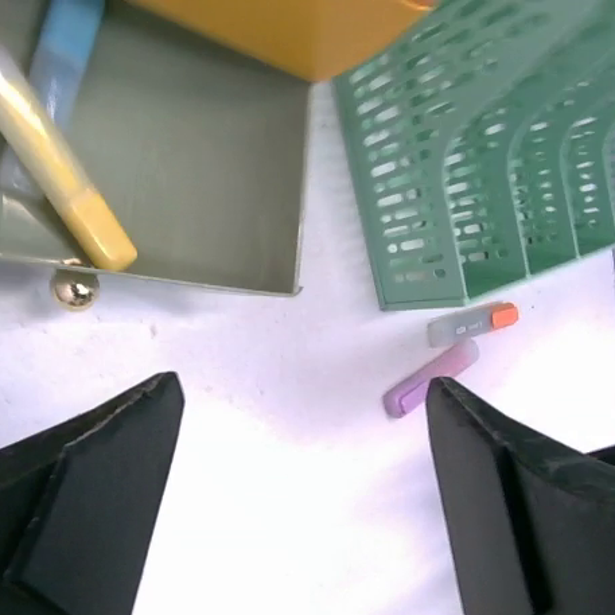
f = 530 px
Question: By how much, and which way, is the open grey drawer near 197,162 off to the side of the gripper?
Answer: left by 7.4 centimetres

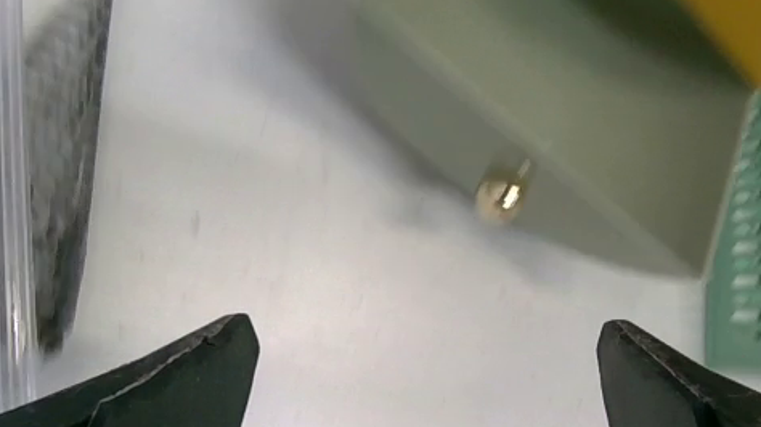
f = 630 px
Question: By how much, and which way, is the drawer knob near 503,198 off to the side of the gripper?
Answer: right by 3.0 centimetres

